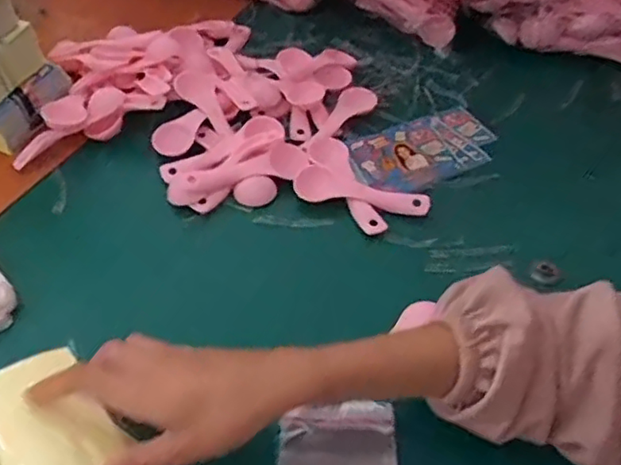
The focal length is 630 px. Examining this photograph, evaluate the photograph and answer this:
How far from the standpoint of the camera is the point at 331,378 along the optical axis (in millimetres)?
337

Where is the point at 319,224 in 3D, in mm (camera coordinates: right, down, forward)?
(7, -6, 508)

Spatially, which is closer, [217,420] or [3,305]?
[217,420]

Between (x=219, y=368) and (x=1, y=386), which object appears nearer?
(x=219, y=368)

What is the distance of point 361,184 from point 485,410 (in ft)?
0.77

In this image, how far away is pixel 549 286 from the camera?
0.47m

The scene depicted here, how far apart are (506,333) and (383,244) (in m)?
0.18

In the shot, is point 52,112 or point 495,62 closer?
point 52,112

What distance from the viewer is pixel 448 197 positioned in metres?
0.54

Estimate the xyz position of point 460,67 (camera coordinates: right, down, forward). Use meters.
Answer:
(0.160, -0.176, 0.667)

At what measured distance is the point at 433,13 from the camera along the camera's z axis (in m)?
0.66

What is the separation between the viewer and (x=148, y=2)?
0.80 meters

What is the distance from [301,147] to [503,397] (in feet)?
0.99

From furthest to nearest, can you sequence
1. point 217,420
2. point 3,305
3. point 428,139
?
point 428,139
point 3,305
point 217,420

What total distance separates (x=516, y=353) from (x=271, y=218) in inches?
9.69

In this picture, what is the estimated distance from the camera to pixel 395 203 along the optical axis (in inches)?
20.37

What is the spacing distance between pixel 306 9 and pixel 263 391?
0.51 m

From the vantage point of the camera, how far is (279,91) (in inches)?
23.56

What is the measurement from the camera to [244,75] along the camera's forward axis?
24.19 inches

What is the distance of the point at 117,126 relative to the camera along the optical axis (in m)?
0.56

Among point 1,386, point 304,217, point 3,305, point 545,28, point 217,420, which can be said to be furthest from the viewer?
point 545,28

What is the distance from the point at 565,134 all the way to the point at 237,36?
0.37m

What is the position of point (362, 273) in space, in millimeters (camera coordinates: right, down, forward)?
(42, 33, 500)
